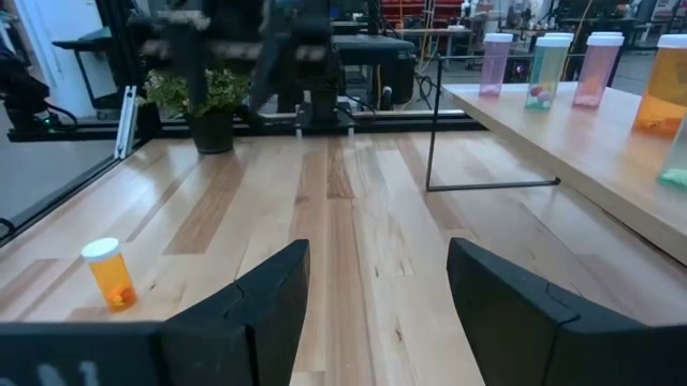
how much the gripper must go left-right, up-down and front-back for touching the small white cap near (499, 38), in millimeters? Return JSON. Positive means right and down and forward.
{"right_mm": 148, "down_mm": -82, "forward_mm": 296}
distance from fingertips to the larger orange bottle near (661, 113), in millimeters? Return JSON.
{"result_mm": 270}
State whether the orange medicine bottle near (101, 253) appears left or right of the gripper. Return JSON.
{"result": "left"}
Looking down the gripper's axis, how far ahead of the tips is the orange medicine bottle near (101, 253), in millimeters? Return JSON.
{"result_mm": 143}
